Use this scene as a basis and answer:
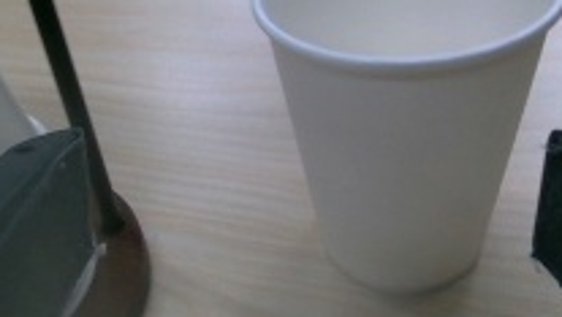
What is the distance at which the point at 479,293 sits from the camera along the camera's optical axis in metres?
0.179

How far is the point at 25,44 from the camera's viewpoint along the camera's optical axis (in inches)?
13.35

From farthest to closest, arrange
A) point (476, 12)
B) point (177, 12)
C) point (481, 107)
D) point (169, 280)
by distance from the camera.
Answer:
point (177, 12)
point (169, 280)
point (476, 12)
point (481, 107)

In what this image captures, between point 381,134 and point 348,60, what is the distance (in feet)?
0.074

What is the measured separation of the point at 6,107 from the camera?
0.483ft

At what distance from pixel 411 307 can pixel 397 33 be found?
0.084 meters

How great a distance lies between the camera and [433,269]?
174mm

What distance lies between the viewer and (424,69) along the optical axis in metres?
0.118

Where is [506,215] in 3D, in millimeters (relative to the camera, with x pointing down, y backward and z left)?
(19, -201, -75)

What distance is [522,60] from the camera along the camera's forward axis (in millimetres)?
125

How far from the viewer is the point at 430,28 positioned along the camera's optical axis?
0.181 metres

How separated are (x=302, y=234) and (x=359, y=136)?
73mm

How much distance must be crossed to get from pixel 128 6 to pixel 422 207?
0.883 feet

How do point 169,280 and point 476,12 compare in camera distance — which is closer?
point 476,12

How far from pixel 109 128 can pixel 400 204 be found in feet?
0.516

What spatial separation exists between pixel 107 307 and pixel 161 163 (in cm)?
7.8

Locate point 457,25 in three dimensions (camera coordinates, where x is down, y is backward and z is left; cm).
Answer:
(-4.0, -17.6, -5.3)

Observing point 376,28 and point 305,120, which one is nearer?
point 305,120

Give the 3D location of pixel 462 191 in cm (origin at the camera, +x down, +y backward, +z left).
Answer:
(0.8, -15.1, -4.6)

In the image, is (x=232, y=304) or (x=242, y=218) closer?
(x=232, y=304)

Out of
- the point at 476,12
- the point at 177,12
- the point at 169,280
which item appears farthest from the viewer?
the point at 177,12

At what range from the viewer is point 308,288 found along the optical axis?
0.187m

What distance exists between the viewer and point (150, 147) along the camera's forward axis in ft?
0.821
